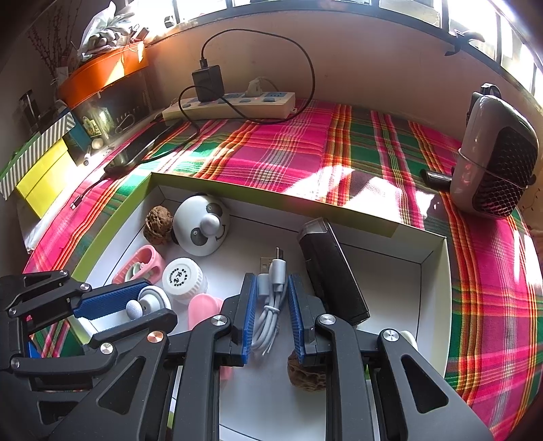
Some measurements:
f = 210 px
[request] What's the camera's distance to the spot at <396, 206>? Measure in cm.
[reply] 16.5
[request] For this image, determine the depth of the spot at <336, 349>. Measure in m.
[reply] 0.061
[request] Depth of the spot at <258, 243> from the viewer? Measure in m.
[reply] 0.151
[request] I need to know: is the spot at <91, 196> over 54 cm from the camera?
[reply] No.
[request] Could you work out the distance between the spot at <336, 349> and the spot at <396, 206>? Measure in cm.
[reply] 15.3
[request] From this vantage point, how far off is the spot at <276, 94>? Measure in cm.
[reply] 30.3
